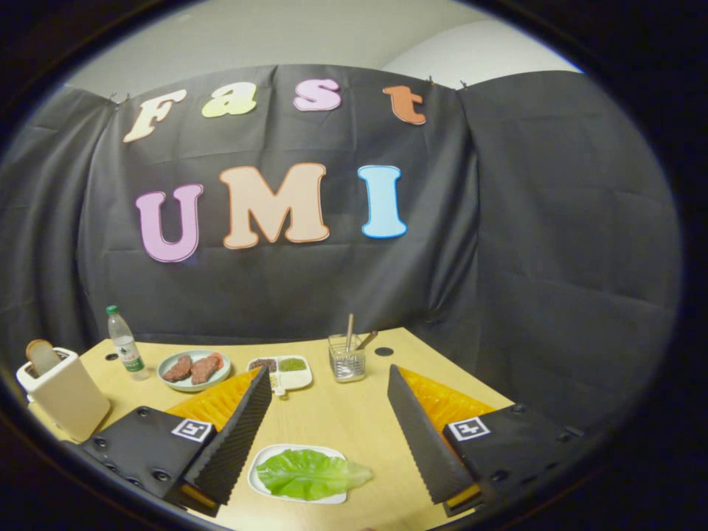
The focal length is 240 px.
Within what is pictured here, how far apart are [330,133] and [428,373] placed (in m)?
0.98

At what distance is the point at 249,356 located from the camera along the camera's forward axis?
2.014ft

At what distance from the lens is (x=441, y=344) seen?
0.99 metres

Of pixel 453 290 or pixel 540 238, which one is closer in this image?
pixel 540 238

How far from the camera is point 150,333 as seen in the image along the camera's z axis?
68.5 centimetres

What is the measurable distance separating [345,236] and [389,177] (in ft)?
1.06

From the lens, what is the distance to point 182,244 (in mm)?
725

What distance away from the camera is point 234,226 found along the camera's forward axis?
0.76 m

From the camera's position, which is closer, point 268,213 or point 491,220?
point 268,213

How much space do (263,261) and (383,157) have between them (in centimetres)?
65.1

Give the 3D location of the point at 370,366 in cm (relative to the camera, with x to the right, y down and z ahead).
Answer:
(4.9, 30.9, 59.7)

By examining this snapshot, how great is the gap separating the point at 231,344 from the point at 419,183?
1.05m

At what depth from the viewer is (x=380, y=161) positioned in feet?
2.85

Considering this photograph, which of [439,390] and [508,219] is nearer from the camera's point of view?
[439,390]

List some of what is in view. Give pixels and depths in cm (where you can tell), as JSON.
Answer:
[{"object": "cream toaster", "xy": [69, 395]}, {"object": "clear square holder", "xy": [346, 365]}, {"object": "clear bottle", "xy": [124, 344]}, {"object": "white tray", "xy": [258, 484]}, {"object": "pale round plate", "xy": [168, 381], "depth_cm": 38.9}, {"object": "small white divided dish", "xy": [294, 380], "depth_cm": 48.0}]

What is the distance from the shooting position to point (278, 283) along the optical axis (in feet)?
2.71

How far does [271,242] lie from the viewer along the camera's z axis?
2.627 ft

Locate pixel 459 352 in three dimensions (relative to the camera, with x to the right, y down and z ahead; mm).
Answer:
(517, 472, 1015)
